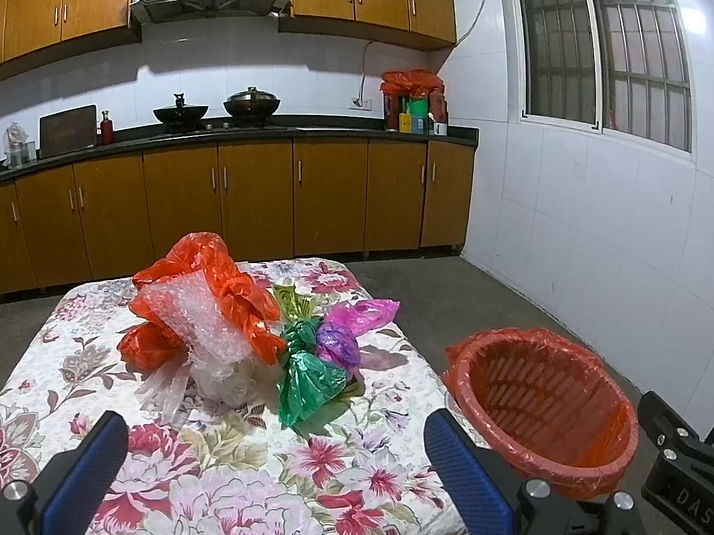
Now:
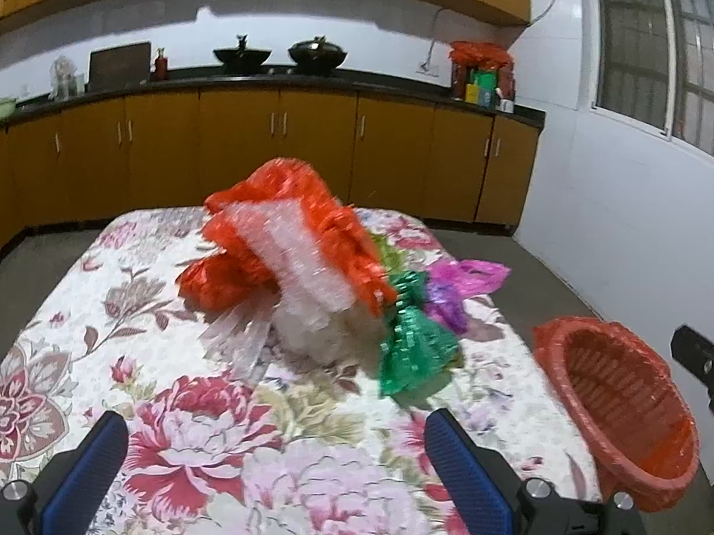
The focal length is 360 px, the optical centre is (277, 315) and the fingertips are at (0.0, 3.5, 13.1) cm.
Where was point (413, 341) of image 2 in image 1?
[299, 380]
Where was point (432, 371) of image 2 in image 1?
[319, 403]
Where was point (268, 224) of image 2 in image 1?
[174, 299]
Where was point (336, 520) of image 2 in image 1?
[242, 527]
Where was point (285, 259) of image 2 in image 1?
[189, 326]
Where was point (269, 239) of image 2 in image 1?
[176, 311]
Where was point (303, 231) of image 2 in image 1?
[207, 299]
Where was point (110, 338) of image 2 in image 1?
[67, 399]
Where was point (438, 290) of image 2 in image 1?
[328, 333]
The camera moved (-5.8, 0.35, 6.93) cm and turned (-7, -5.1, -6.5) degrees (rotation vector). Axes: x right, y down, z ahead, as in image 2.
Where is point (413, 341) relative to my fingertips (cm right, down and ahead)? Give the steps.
Match in image 1: (299, 380)
Lens distortion: too large to triangulate
Depth ≈ 26.2 cm
Right of the camera ≈ 10.4 cm
Down from the camera ≈ 1.9 cm
Offset = (right, down, depth) − fingertips = (10.4, 1.9, 26.2) − (0.0, 3.5, 13.1) = (10.4, -1.6, 13.1) cm
Would closing now pinch that exact spot? no
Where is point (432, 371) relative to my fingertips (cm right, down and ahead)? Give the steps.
Match in image 1: (319, 403)
Lens distortion: too large to triangulate
Depth ≈ 25.2 cm
Right of the camera ≈ 11.7 cm
Down from the camera ≈ 4.2 cm
Offset = (right, down, depth) − fingertips = (11.7, 4.2, 25.2) − (0.0, 3.5, 13.1) = (11.7, 0.7, 12.1) cm
Would closing now pinch that exact spot? no
